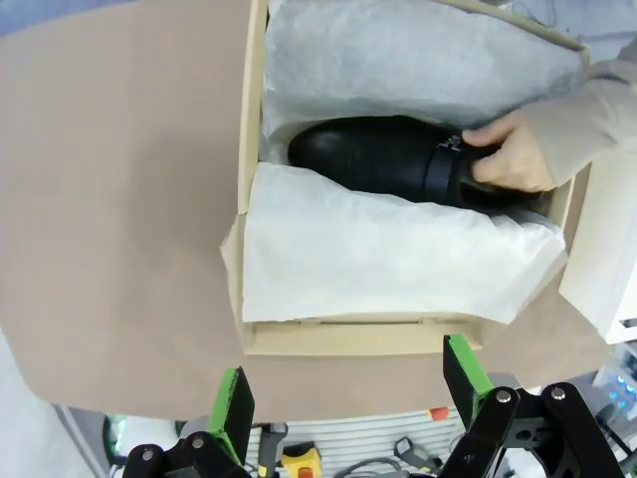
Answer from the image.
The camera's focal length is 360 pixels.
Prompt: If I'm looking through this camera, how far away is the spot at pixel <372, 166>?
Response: 29.8 cm

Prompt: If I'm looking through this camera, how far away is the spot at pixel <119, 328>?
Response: 44.9 cm

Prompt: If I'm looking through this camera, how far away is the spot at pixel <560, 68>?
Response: 25.4 cm

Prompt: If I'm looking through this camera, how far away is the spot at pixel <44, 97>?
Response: 31.3 cm

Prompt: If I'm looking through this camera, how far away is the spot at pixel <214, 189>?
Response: 39.1 cm

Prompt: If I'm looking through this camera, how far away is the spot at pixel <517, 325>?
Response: 52.7 cm

